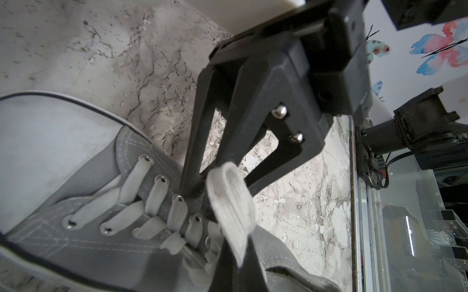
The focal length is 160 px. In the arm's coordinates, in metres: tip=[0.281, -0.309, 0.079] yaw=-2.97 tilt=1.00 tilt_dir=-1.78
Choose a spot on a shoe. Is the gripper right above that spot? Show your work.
Shoe: at (101, 227)
Spot straight below the gripper: (199, 237)
Error right in the image: about -0.070 m
Error up in the image: about 0.007 m
Image right, in the arm's axes = (cos(yaw), sin(yaw)) = (cos(-2.97), sin(-2.97)) = (-0.985, -0.171)
Image up, in the arm's axes = (-sin(yaw), cos(yaw)) = (0.171, -0.985)
Move = error right * image right + error up * image up = -0.070 * (-0.985, -0.171) + 0.007 * (0.171, -0.985) = (0.070, 0.005) m
New position = tip + move = (0.281, -0.309) + (0.070, 0.005) = (0.351, -0.304) m
Distance to move = sqrt(0.070^2 + 0.005^2) = 0.070 m
Lined up (within 0.02 m)? 0.070 >= 0.02, so no
